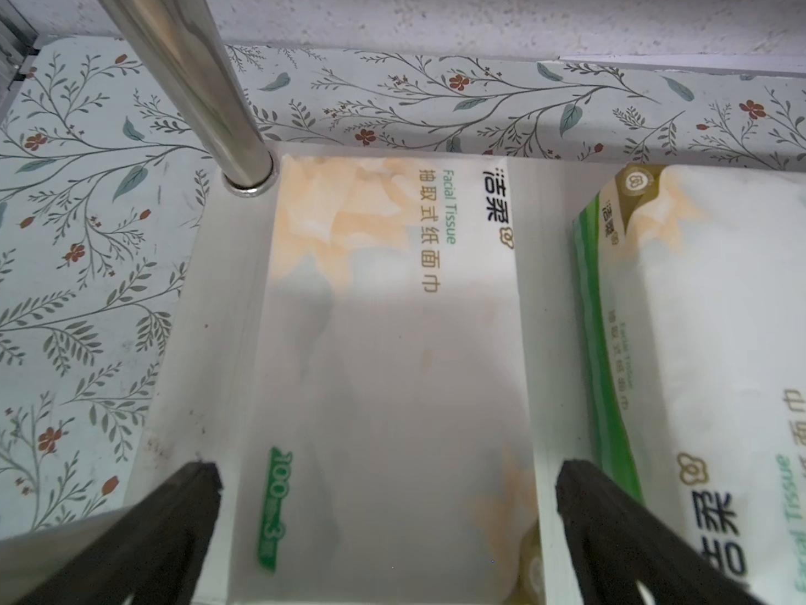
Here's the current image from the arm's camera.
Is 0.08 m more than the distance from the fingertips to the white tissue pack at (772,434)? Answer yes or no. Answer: no
